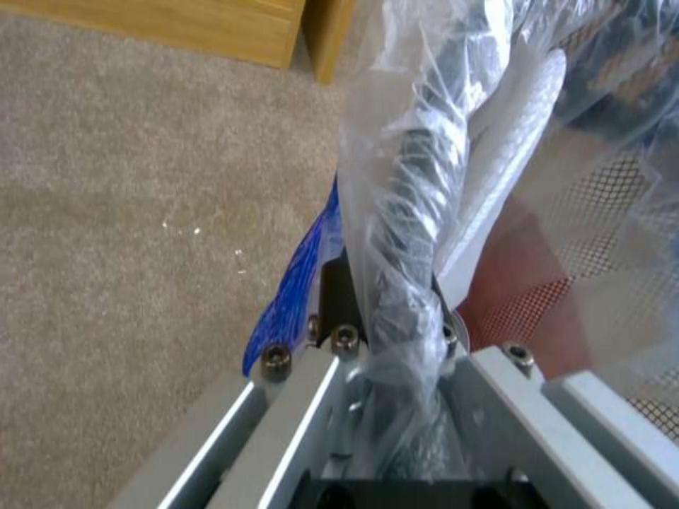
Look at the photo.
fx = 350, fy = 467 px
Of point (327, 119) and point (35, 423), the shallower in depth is point (35, 423).
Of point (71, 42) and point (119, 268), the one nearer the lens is point (119, 268).
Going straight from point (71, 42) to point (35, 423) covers 40.2 cm.
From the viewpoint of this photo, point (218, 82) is 57.0 cm away.
